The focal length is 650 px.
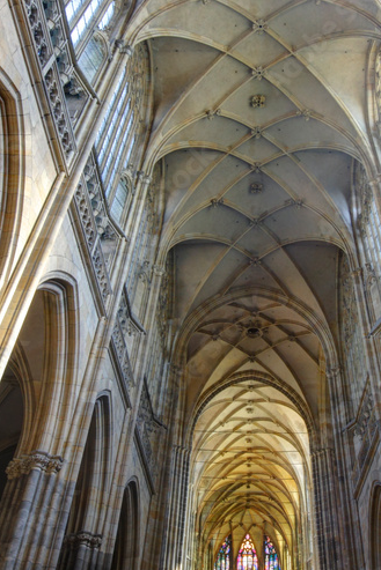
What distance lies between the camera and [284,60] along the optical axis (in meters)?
18.0

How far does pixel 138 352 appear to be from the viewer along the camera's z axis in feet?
55.4

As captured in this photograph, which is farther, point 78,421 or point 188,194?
point 188,194

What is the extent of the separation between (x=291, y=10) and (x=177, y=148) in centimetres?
521

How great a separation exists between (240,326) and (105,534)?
1385cm

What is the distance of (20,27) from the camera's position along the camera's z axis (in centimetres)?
915

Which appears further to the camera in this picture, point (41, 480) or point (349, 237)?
point (349, 237)

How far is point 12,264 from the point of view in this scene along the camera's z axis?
29.1ft

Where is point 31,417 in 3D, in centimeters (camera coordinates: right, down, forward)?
(-264, 220, 1151)

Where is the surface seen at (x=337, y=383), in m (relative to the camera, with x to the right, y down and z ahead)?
(5.04, 3.32, 22.15)

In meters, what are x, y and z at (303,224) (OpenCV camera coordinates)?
(4.03, -2.14, 22.54)

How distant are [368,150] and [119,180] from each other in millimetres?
6753

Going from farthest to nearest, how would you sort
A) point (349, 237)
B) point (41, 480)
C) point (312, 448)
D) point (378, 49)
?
point (312, 448)
point (349, 237)
point (378, 49)
point (41, 480)

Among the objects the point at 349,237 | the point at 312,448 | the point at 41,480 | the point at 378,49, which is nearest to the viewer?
the point at 41,480

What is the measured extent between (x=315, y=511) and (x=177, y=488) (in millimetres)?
4823

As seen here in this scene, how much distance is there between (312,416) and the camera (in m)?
26.3

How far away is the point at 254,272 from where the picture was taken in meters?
24.8

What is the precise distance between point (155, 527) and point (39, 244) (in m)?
12.6

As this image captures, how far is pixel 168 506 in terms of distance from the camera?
67.4 feet

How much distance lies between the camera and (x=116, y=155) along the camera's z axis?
15468mm

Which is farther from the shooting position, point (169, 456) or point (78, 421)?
point (169, 456)

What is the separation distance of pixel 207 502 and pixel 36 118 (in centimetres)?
3563

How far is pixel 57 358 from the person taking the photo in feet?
38.9
